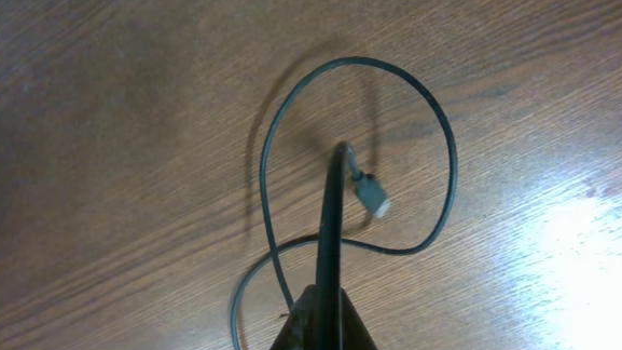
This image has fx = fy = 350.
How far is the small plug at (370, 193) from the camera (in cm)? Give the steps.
True size: about 3.0 cm
Edges: (359, 177), (384, 212)
Size in pixels = sqrt((384 - 359)^2 + (212 - 177)^2) = 43 px
Distance from the camera = focal length * true size / size in pixels = 350 * 3.0 / 43 = 24.4 cm
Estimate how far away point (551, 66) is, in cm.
21.4
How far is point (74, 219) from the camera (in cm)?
26.7
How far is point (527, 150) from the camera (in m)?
0.223
